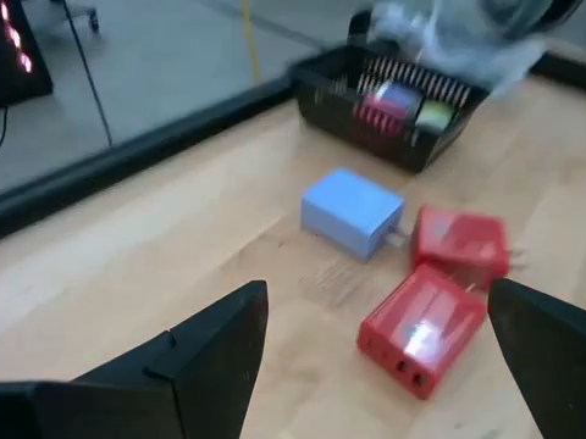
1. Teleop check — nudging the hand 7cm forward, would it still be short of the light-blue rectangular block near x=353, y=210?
yep
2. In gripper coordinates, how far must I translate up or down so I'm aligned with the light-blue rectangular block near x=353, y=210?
down: 2.3cm
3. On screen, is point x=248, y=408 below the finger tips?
yep
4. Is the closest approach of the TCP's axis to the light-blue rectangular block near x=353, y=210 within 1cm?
nope
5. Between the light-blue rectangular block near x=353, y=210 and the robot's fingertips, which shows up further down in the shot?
the robot's fingertips
